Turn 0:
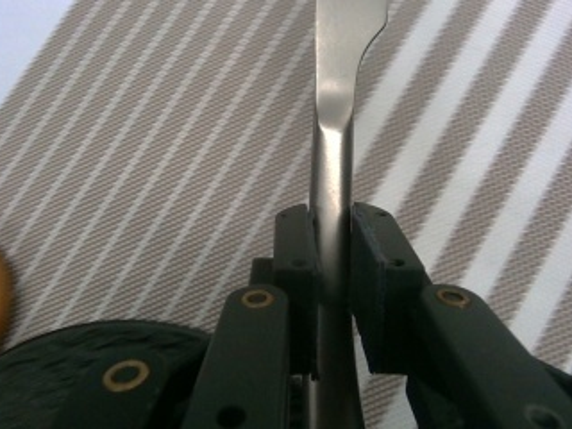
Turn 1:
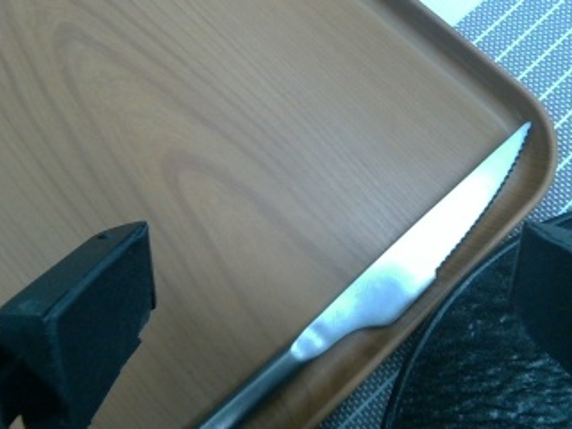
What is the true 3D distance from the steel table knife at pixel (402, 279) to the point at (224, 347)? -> Around 7.3 cm.
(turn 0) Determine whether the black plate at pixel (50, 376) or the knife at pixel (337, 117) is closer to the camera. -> The knife is the nearer one.
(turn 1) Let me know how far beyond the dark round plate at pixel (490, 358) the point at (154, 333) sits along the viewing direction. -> Estimated 2.2 cm.
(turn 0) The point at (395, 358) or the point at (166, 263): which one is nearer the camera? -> The point at (395, 358) is nearer.
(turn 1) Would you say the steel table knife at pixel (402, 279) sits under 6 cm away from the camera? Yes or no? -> no
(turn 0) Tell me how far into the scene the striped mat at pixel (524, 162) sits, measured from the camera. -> 15.1 cm or so.
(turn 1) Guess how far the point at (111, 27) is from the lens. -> It's roughly 18.5 cm from the lens.
